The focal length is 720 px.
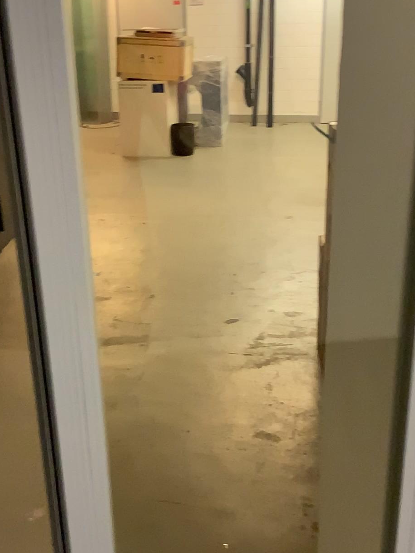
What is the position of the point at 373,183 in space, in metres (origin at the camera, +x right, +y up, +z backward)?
(0.33, 0.18, -1.45)

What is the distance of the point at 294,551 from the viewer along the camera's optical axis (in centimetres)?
257

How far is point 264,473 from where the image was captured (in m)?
2.97

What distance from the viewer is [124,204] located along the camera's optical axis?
6.07 ft

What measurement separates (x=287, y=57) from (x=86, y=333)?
7.46 feet

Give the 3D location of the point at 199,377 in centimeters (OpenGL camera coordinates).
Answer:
(-4, -52, -371)

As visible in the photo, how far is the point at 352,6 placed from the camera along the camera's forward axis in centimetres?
138

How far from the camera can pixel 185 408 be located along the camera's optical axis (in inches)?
136

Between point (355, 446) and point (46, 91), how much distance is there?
107 centimetres

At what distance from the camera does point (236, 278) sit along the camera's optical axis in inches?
128

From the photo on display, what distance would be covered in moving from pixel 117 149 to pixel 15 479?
1712 millimetres

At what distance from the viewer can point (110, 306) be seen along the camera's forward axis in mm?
1964

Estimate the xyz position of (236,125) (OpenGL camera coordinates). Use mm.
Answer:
(118, 615, -2966)

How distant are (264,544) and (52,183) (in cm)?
212

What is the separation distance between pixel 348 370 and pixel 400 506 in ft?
1.82

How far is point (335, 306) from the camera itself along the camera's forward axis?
5.20ft

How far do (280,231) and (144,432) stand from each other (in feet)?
3.59

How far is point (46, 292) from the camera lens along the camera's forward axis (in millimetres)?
833
